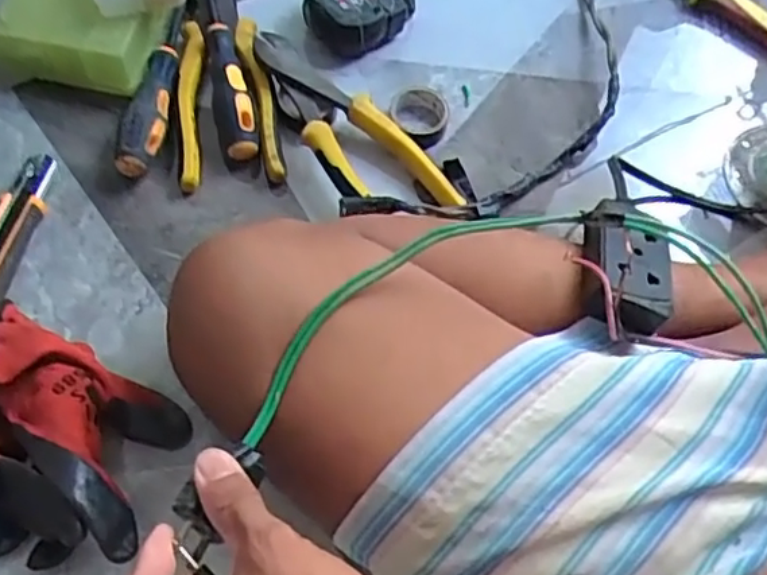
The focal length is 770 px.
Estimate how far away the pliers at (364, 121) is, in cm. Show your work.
Opposite edges: (254, 35), (467, 202)
Real size across the line of sight ≈ 19.0 cm
Size in pixels = sqrt((467 - 254)^2 + (202 - 35)^2) = 271 px
Distance from the camera = focal length * real size / size in pixels = 770 * 19.0 / 271 = 54.0 cm
